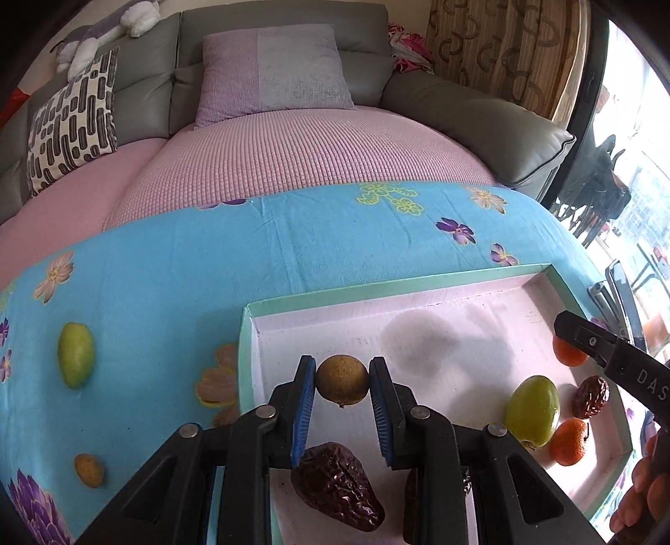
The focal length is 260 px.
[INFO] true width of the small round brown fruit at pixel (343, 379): 1.0 inches
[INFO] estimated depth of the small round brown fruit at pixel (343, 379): 4.0 inches
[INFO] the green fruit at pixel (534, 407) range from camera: 4.2 inches
